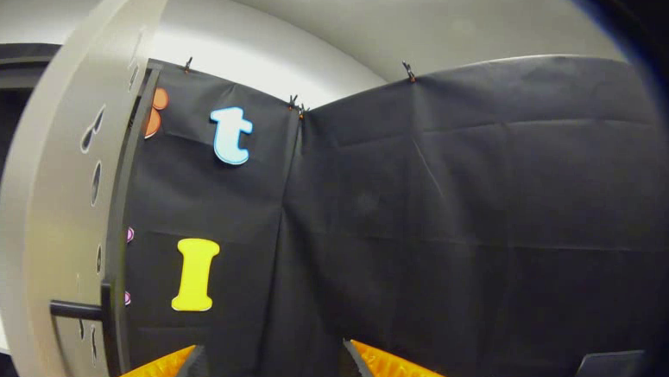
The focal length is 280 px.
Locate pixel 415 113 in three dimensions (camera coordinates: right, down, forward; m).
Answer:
(0.311, -0.323, 1.004)

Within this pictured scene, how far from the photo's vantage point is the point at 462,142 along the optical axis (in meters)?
0.841

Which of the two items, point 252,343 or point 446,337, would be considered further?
point 252,343

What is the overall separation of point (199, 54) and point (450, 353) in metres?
1.954

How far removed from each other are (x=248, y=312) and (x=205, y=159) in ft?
2.914

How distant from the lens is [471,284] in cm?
69.1

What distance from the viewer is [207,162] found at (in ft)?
3.982

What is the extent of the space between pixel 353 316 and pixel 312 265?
37.6 centimetres

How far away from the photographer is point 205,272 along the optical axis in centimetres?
111.4

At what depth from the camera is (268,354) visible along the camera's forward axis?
3.982 feet

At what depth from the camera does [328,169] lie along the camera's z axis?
53.09 inches

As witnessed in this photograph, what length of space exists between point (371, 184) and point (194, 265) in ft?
2.792

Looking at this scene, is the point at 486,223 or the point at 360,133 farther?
the point at 360,133

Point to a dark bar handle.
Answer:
[76, 309]

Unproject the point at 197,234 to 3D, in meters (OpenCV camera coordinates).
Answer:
(-0.600, 0.224, 1.124)

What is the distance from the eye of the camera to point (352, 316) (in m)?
0.959

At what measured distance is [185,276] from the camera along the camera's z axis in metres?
1.044
